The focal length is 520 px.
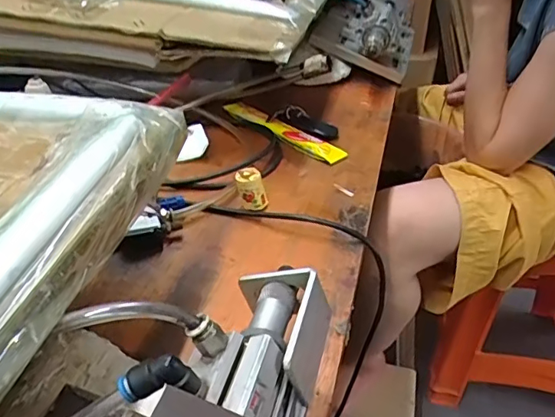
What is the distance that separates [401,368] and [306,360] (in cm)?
81.1

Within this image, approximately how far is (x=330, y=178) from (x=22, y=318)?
40.3 cm

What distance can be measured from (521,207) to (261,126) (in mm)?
375

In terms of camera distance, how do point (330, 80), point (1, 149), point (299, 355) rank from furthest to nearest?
point (330, 80)
point (1, 149)
point (299, 355)

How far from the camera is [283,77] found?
0.667 metres

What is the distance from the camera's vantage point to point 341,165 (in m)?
0.600

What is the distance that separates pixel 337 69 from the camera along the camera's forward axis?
0.814 metres

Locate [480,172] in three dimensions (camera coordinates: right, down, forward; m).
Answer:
(0.295, -0.053, 0.752)

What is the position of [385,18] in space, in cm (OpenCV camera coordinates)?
(16.8, -29.5, 80.3)

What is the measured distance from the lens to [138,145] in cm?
33.8

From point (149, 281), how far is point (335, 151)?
0.284 meters

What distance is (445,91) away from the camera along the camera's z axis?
3.681ft

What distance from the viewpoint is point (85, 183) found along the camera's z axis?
29.6 cm

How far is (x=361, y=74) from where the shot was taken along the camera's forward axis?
32.11 inches

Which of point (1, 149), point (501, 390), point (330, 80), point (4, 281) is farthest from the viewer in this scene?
point (501, 390)

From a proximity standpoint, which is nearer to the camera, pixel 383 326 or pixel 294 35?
pixel 294 35

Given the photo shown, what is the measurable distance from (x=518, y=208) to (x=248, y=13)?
448 mm

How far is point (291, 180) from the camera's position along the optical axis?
574mm

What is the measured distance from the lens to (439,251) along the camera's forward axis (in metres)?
0.724

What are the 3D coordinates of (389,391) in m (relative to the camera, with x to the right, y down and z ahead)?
(0.206, 0.335, 0.948)

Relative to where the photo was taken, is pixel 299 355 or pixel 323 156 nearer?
pixel 299 355

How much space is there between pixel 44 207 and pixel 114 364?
0.377 feet

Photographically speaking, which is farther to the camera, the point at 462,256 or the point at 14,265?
the point at 462,256
